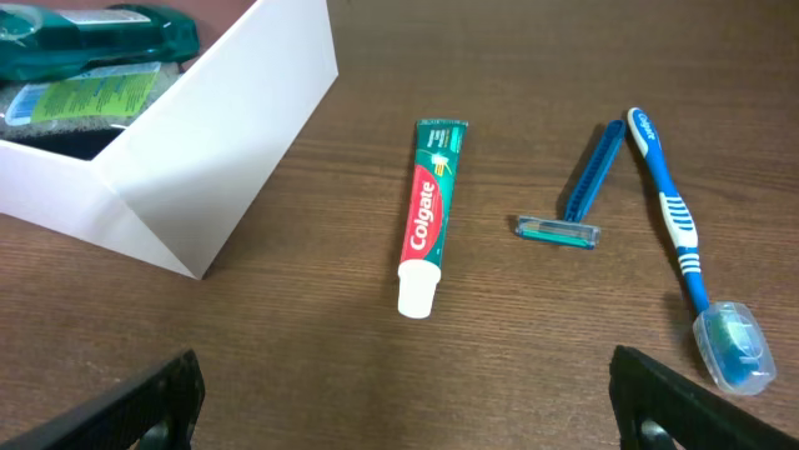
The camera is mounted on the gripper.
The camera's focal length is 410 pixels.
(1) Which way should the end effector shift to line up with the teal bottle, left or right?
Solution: Left
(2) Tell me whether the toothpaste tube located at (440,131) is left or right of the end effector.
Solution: Right
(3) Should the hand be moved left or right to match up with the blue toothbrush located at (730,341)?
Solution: Right
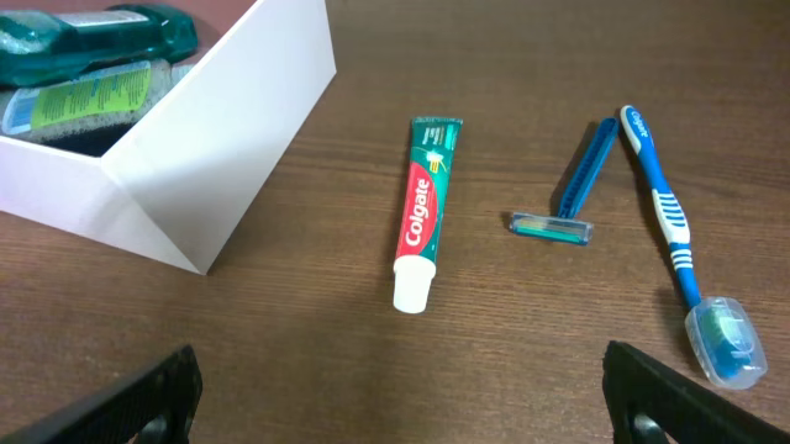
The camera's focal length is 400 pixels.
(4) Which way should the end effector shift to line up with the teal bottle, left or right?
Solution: Left
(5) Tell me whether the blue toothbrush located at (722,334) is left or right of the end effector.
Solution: Right
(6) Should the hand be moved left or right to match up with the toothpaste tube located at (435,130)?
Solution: Right
